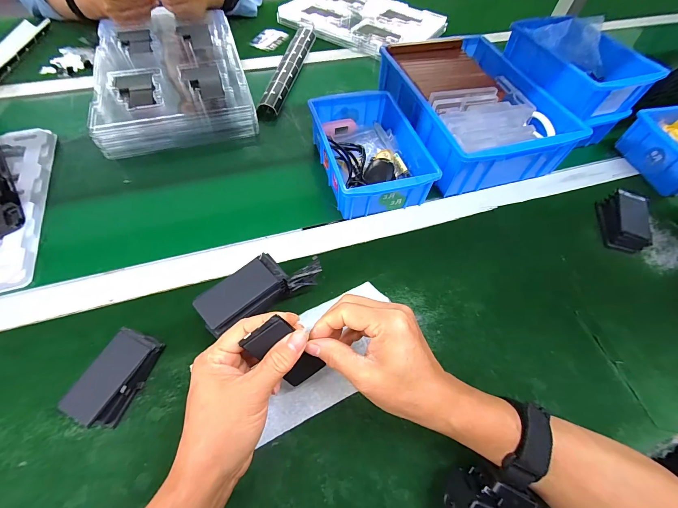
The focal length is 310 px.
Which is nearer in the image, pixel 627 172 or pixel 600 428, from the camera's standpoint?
pixel 600 428

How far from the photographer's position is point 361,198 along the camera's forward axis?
0.390 m

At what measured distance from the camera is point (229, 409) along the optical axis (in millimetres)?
205

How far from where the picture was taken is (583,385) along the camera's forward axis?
1.058 feet

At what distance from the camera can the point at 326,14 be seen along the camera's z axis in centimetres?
71.8

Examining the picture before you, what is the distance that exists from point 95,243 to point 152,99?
236 mm

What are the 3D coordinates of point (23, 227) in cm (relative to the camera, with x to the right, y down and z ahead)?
(-38.4, -3.3, 37.3)

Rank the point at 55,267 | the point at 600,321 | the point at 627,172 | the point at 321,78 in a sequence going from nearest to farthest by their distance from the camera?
the point at 600,321, the point at 55,267, the point at 627,172, the point at 321,78

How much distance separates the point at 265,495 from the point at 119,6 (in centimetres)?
85.4

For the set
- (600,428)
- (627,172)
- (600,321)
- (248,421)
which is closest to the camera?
(248,421)

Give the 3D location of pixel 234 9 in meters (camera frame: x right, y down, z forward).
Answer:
(-0.242, -0.568, 0.709)

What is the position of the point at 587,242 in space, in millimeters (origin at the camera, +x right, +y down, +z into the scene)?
(341, -16, 419)

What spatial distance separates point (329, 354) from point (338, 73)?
59.9cm

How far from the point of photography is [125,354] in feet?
0.929

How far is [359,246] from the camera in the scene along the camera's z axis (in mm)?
398

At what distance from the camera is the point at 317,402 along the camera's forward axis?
29.7cm

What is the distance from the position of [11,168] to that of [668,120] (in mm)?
990

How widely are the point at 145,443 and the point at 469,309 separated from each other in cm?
35.1

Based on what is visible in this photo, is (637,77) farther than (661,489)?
Yes

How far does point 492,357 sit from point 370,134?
361 millimetres

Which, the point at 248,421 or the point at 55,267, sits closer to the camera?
the point at 248,421

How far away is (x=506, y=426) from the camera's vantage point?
226 mm

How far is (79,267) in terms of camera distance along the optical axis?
0.430 meters
